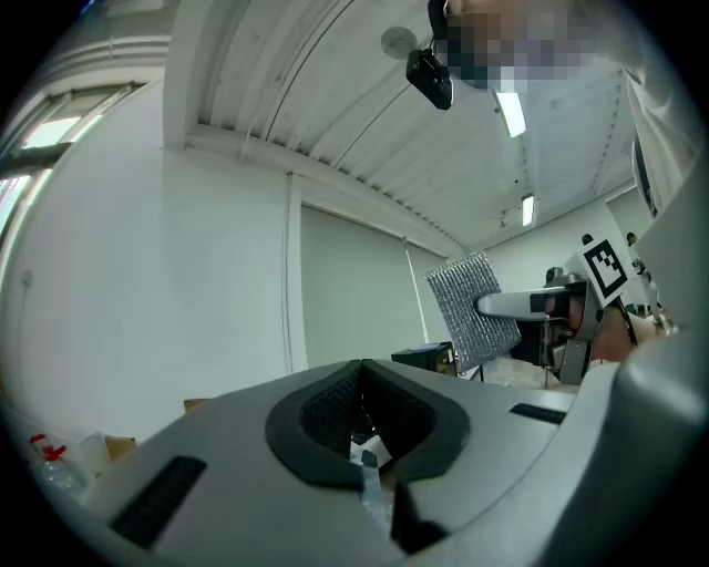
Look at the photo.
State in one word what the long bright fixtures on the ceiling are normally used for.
Lighting
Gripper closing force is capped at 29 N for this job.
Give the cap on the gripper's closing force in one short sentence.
The closing force is capped at 29 N.
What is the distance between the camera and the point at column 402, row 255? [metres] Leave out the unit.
2.49
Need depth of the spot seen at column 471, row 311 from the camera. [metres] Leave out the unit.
0.18
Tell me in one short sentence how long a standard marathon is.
A standard marathon is 42.195 kilometres long.
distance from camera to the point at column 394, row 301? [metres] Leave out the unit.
2.00
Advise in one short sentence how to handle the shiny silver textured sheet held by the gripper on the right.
Grip it gently by its edge so that it doesn't crease or tear.
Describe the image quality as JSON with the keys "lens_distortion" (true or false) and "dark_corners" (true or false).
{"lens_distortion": true, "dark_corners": true}
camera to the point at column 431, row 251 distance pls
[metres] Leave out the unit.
3.24
